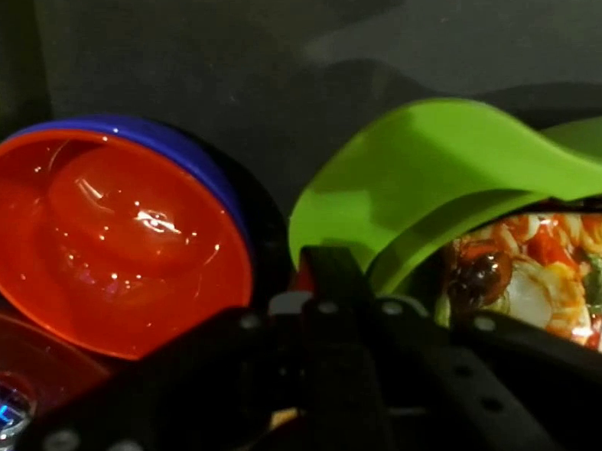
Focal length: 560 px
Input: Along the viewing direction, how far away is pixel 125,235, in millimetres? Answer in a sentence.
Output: Measured from the camera, pixel 125,235 is 295mm away.
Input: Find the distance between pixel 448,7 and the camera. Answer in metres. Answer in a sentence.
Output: The camera sees pixel 448,7 at a depth of 0.23m.
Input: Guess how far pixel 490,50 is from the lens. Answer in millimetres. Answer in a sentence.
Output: From the viewpoint of this photo, pixel 490,50 is 237mm away.
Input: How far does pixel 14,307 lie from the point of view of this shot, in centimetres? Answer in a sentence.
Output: In camera coordinates, pixel 14,307 has a depth of 29cm.
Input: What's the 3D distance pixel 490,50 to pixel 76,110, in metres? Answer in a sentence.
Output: The vector from pixel 490,50 to pixel 76,110 has a length of 0.19m.
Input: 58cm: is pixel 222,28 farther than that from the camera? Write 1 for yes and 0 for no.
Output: 0
